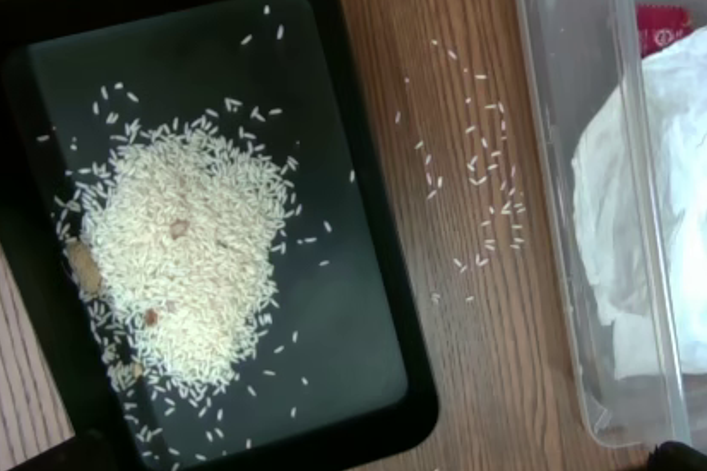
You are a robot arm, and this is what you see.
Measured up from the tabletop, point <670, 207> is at 3.8 cm.
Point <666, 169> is 3.9 cm above the tabletop.
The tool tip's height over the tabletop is 23.6 cm.
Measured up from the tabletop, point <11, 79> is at 0.0 cm.
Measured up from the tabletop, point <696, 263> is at 3.9 cm.
